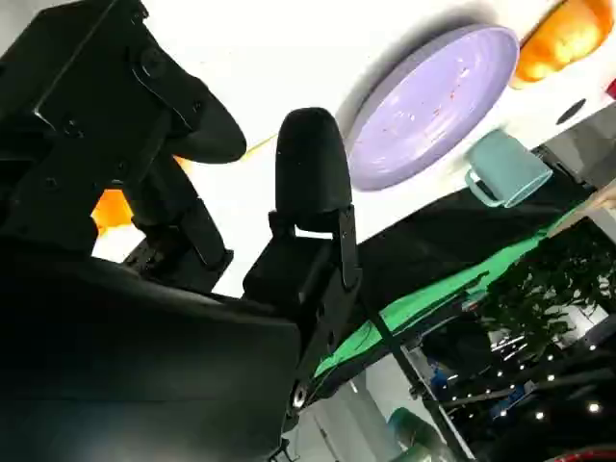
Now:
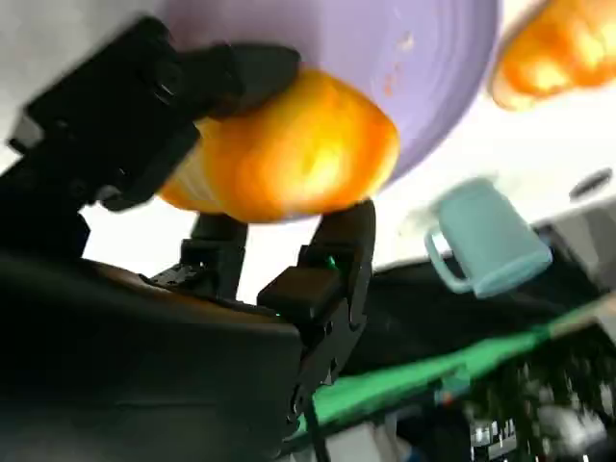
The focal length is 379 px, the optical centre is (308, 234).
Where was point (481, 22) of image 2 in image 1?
[506, 56]
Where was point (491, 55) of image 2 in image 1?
[511, 70]
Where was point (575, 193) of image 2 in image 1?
[560, 122]
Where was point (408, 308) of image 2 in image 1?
[439, 234]
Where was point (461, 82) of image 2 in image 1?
[493, 84]
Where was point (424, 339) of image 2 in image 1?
[456, 255]
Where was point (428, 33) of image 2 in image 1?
[475, 64]
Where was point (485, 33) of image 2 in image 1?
[508, 60]
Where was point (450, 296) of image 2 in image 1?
[470, 219]
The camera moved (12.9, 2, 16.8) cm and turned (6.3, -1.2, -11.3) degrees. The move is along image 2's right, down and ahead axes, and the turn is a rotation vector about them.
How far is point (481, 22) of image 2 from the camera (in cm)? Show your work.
Match in image 1: (506, 56)
Lens distortion: small
Corrected for the turn = (506, 56) rotated by (-6.3, 1.2, 11.3) degrees = (535, 144)
Parallax in y = 144 − 22 = 122 px
Pixels from centre = 144 − 234 = -90 px
Depth = (focal length × move down − pixels from centre × move ahead) ÷ parallax = (379 × 2 − (-90) × 16.8) ÷ 122 = (758 − (-1512)) ÷ 122 = 2270 ÷ 122 = 18.6 cm
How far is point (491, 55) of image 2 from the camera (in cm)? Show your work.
Match in image 1: (511, 70)
Lens distortion: small
Corrected for the turn = (511, 70) rotated by (-6.3, 1.2, 11.3) degrees = (538, 157)
Parallax in y = 157 − 55 = 102 px
Pixels from centre = 157 − 234 = -77 px
Depth = (focal length × move down − pixels from centre × move ahead) ÷ parallax = (379 × 2 − (-77) × 16.8) ÷ 102 = (758 − (-1293.6)) ÷ 102 = 2051.6 ÷ 102 = 20.1 cm
